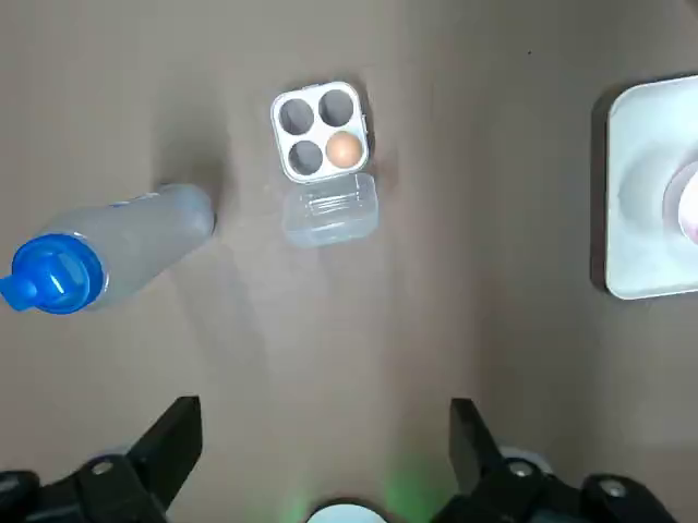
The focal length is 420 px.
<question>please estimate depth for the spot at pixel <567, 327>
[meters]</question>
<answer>0.582</answer>
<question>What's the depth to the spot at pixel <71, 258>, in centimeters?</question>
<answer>31.8</answer>
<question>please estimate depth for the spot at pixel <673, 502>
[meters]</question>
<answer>0.662</answer>
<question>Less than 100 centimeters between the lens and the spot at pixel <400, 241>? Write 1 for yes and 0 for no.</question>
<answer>1</answer>
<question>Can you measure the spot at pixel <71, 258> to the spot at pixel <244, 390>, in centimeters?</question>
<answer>36.8</answer>
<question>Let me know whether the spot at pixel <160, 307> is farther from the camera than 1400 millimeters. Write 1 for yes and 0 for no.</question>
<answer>0</answer>
